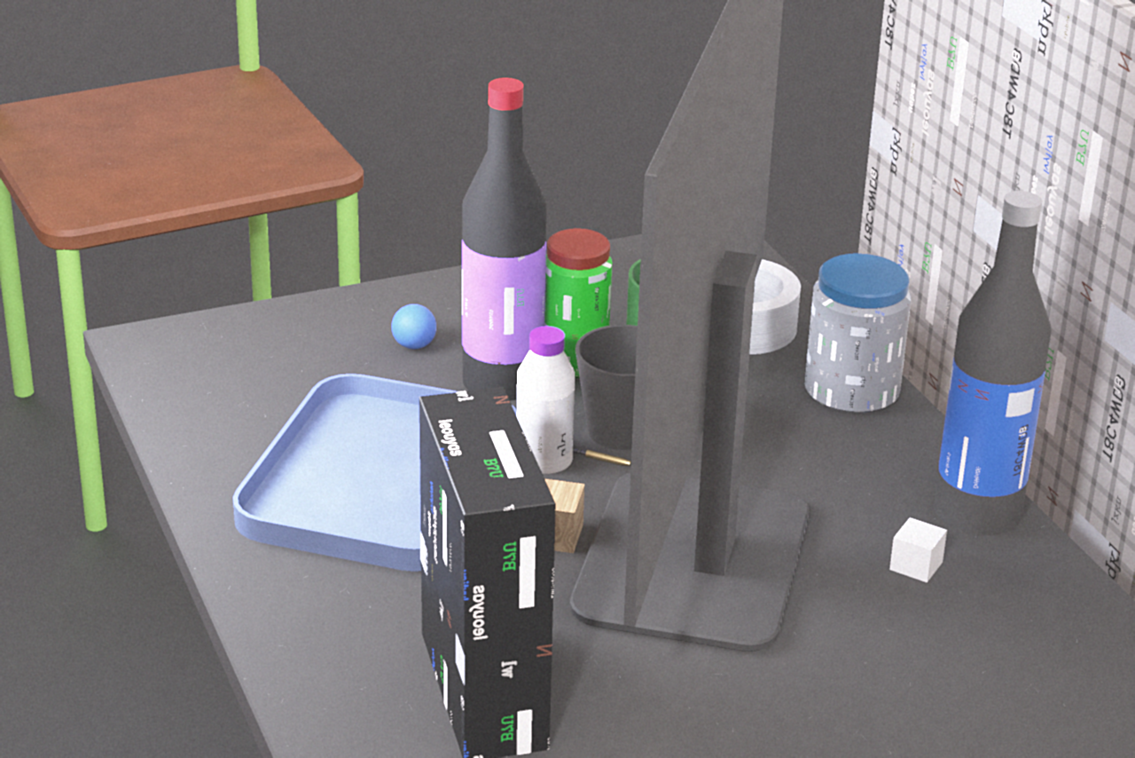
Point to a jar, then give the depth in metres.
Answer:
[857, 333], 2.009 metres

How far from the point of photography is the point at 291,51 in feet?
14.593

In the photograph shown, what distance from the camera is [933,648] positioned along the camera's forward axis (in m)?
1.762

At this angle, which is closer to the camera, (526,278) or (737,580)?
(737,580)

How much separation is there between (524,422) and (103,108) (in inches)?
54.24

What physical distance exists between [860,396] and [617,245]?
393 mm

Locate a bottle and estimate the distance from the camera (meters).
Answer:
(996,384), 1.820 meters

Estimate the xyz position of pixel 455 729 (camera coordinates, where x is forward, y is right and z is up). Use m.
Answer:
(1.653, -0.084, -0.260)

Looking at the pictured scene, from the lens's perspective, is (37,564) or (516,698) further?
(37,564)

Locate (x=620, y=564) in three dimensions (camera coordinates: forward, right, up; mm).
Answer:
(1832, 44, -153)

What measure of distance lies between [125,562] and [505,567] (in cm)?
152.8

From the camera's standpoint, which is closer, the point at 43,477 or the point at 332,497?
the point at 332,497

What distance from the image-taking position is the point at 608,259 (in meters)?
2.062

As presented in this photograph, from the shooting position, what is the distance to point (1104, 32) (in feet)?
6.528

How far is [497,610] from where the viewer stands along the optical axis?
1.566 m

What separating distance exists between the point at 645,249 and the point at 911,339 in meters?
1.079

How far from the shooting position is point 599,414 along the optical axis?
1.980 m

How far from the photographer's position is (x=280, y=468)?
1.953 m

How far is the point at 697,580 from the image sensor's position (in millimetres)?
1815
